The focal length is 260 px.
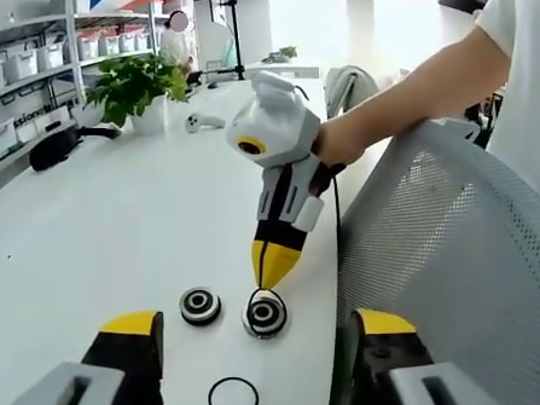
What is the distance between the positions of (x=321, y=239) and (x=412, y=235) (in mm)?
126

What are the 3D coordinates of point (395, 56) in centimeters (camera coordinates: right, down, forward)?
(278.7, -319.7, 444.6)

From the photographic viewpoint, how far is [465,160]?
0.187 metres

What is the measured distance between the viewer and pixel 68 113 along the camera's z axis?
1922 millimetres

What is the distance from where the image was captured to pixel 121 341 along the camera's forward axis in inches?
2.90

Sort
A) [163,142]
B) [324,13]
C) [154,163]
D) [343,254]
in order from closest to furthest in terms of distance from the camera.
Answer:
[343,254], [154,163], [163,142], [324,13]

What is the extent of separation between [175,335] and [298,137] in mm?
229

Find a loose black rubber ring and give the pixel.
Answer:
[232,397]

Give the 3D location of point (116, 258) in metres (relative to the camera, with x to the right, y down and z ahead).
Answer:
(-0.223, 0.082, 0.318)

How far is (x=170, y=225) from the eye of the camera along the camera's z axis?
1.238 ft

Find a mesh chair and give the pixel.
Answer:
(464, 267)

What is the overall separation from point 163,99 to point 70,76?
2.507 m

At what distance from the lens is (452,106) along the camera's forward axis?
23.8cm

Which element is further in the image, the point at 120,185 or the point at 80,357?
the point at 120,185

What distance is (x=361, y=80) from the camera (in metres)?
0.784

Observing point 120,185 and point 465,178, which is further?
point 120,185

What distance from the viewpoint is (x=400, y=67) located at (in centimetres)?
452.9

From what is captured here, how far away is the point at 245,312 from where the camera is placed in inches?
9.13

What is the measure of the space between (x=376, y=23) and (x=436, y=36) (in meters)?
1.507
